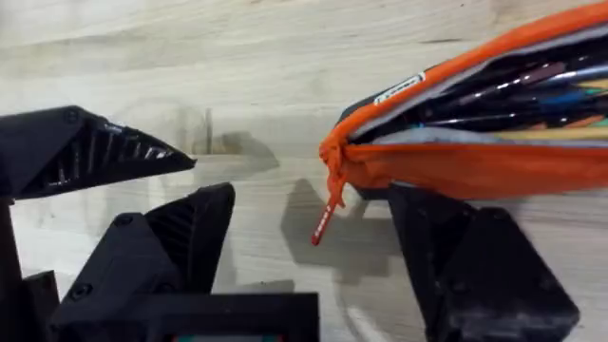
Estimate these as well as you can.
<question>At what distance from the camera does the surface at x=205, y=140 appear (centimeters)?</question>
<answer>It's about 34 centimeters away.</answer>
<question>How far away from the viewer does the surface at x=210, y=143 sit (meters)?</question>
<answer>0.34 meters from the camera.</answer>
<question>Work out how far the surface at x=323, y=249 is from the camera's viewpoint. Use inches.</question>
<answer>The surface at x=323, y=249 sits about 11 inches away.</answer>
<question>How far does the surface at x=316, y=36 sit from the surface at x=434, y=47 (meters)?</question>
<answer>My estimate is 0.10 meters.</answer>
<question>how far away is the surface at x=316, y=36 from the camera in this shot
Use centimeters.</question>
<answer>31 centimeters, roughly.</answer>
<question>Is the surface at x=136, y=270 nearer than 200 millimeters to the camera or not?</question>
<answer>Yep.</answer>
